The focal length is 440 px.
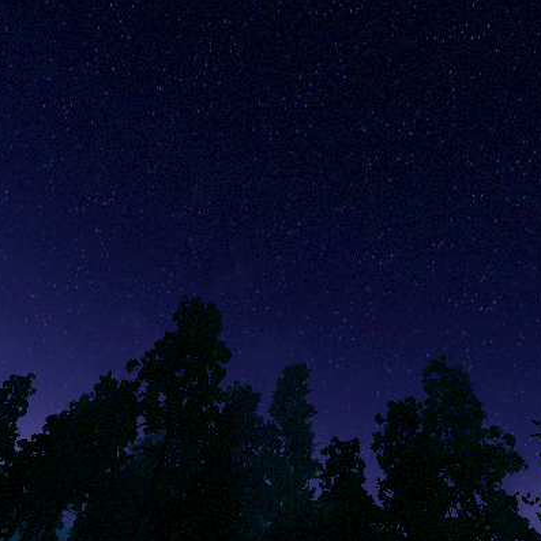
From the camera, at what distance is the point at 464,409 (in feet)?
258

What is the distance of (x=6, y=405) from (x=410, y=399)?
67204 millimetres

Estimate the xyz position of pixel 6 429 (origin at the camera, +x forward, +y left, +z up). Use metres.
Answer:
(69.68, 44.29, -26.73)

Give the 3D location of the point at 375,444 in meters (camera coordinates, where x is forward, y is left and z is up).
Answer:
(71.20, -16.20, -27.47)

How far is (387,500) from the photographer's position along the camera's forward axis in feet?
231

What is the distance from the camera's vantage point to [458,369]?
82.5 m

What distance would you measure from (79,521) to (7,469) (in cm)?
1482

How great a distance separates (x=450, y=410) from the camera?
78.8m

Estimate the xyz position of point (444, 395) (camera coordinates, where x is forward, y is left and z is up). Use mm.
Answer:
(80195, -30160, -21957)

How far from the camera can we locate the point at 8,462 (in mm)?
56770

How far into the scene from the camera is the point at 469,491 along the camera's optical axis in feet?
231

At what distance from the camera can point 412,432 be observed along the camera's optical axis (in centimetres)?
7216

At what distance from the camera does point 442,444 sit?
7719 cm

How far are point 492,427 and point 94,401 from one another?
68.5m

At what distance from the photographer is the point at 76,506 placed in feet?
226
